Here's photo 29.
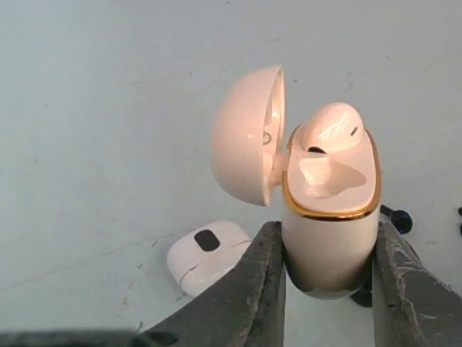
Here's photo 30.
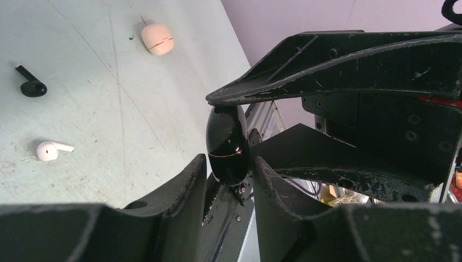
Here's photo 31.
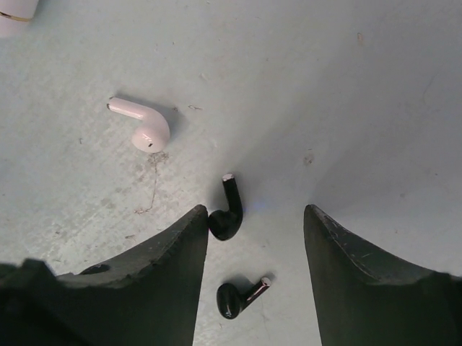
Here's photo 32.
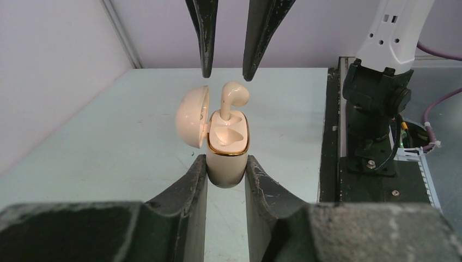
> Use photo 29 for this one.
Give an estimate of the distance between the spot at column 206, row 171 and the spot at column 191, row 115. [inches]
Estimated: 3 inches.
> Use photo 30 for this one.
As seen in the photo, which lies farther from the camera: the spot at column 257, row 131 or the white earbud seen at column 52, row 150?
It would be the spot at column 257, row 131.
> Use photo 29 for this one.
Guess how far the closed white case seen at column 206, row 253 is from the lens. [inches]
Somewhere near 14 inches.
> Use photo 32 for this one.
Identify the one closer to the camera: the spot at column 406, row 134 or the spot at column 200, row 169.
The spot at column 200, row 169, I think.
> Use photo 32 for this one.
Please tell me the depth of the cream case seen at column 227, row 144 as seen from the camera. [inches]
5 inches or so.
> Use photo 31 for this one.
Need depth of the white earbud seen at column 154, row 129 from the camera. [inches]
Looks like 5 inches.
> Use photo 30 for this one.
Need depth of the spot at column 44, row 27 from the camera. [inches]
Close to 9 inches.
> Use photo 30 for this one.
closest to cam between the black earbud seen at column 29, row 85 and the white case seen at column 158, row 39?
The black earbud.
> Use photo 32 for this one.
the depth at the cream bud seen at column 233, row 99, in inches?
The camera is 6 inches from the cream bud seen at column 233, row 99.
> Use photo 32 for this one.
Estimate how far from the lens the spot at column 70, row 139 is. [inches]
24 inches.
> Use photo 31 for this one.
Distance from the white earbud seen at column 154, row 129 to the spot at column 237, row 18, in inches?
That's roughly 2 inches.
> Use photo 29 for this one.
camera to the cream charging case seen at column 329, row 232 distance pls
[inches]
I'd say 4 inches.
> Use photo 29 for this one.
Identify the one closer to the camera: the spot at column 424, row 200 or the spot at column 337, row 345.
The spot at column 337, row 345 is nearer the lens.
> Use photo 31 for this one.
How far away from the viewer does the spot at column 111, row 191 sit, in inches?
Roughly 6 inches.
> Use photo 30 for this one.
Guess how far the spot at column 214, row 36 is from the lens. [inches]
It's 21 inches away.
